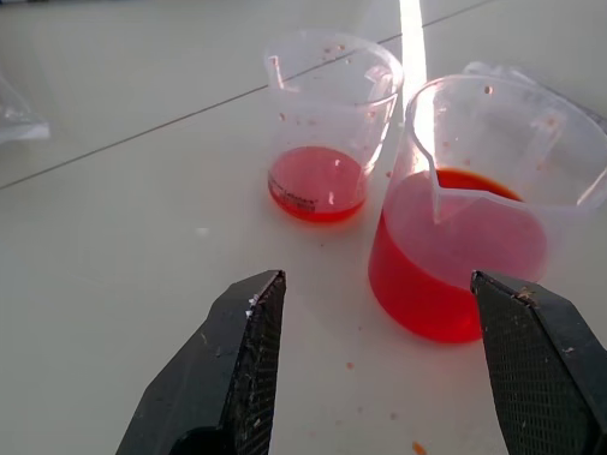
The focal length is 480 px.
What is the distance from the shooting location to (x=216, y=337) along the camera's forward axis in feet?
0.235

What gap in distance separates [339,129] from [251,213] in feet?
0.268

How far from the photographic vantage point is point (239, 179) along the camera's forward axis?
1.047ft

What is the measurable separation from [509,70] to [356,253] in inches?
12.04

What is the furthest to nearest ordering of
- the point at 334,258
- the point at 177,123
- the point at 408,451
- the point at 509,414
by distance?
the point at 177,123, the point at 334,258, the point at 408,451, the point at 509,414

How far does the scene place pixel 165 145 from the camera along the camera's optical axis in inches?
13.13

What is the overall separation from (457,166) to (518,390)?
0.675 ft

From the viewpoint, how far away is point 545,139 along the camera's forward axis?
23.3cm

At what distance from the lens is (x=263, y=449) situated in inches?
2.97

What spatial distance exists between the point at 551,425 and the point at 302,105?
0.674 ft

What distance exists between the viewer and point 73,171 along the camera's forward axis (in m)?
0.309

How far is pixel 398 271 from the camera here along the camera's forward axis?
0.753 feet

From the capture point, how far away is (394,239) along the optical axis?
0.736 feet

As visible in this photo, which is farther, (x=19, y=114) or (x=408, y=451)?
(x=19, y=114)

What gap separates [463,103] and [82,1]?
39.7 centimetres

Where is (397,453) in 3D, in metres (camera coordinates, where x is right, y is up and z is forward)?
(0.042, -0.101, 0.205)

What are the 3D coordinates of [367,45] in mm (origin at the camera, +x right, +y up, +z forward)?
(38, 108, 282)

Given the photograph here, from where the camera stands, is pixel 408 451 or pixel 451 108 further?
pixel 451 108

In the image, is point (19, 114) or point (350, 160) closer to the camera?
point (350, 160)

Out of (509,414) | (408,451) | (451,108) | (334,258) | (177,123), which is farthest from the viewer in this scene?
(177,123)

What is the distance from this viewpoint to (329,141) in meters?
0.259

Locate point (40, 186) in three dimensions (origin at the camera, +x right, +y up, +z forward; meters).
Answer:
(-0.159, 0.024, 0.297)

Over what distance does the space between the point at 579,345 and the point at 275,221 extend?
24.1 cm
